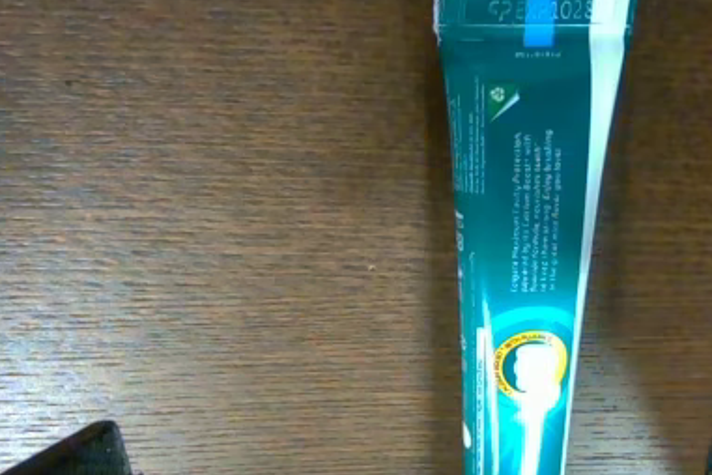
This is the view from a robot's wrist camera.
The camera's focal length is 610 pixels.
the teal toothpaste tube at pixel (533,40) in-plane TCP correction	right 0.02 meters, up 0.06 meters
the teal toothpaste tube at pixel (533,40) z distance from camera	0.11 meters
